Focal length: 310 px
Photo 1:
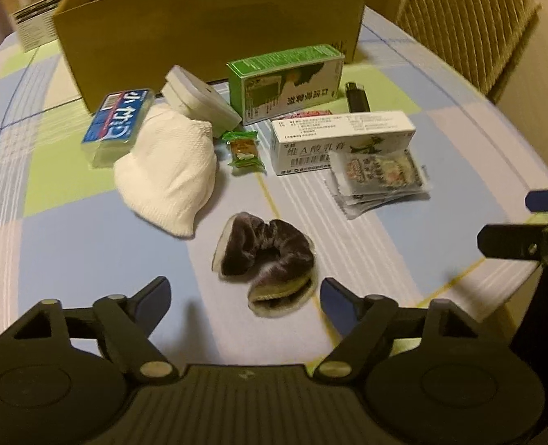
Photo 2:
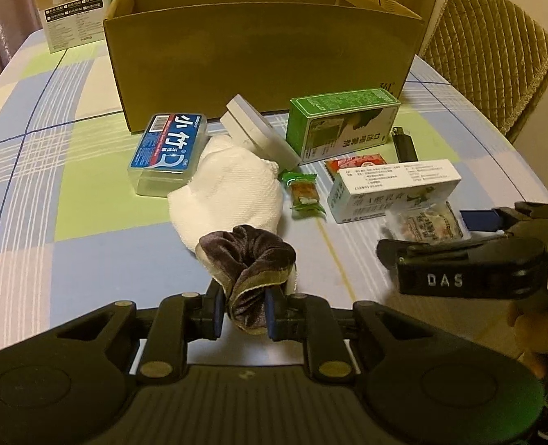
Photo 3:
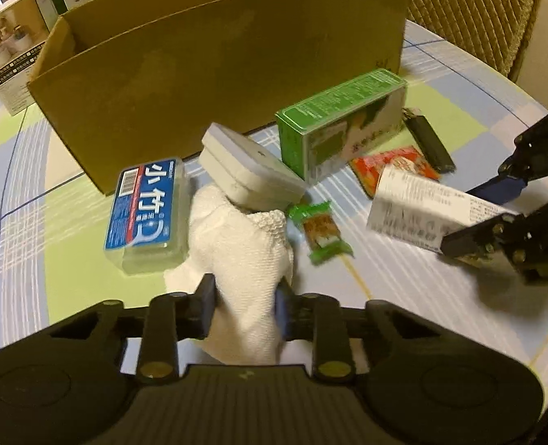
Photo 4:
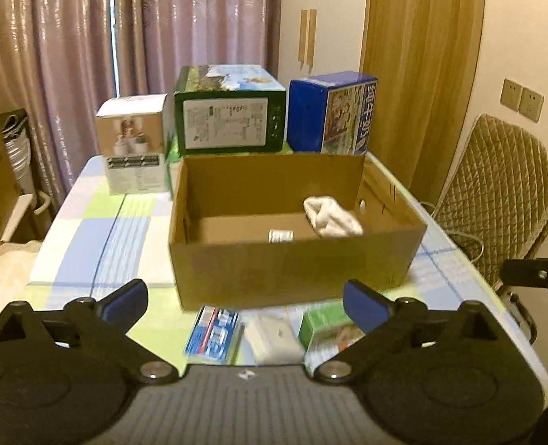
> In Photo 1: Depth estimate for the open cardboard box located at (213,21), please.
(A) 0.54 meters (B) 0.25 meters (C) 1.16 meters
B
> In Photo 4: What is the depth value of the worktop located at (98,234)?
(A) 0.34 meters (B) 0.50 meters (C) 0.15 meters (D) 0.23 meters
B
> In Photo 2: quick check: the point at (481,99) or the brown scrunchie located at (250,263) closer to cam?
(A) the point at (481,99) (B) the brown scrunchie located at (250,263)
B
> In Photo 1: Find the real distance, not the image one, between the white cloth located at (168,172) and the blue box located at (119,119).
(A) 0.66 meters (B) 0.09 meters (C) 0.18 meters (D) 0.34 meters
B
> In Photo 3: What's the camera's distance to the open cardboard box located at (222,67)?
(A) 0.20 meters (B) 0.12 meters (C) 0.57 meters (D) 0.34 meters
A
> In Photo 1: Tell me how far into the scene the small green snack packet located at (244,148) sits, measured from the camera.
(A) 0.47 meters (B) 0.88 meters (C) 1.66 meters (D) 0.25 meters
D
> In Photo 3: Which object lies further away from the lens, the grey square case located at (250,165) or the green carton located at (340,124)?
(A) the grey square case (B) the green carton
B
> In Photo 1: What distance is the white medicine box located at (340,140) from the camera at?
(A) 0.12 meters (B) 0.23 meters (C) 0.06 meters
B
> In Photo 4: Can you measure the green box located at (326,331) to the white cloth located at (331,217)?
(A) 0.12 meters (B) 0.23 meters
B
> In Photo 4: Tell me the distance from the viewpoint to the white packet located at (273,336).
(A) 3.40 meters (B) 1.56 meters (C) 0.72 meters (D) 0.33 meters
D
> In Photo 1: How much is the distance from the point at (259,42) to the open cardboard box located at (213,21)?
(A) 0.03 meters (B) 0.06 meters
B
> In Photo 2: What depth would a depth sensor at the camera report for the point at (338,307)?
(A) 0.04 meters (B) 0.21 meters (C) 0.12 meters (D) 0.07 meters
B
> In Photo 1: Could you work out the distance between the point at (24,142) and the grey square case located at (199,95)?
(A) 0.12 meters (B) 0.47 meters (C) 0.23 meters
C
